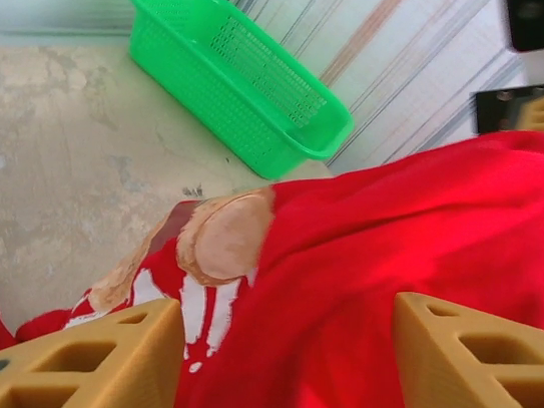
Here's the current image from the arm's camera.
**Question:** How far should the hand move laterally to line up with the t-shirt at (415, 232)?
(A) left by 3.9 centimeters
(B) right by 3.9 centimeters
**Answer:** (B)

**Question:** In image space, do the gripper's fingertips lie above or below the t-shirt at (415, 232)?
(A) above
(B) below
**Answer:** (B)

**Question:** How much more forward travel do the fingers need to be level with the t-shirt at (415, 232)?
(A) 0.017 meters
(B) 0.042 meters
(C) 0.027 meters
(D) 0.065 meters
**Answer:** (C)

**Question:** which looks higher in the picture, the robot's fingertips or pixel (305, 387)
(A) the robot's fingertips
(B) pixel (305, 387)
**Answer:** (A)

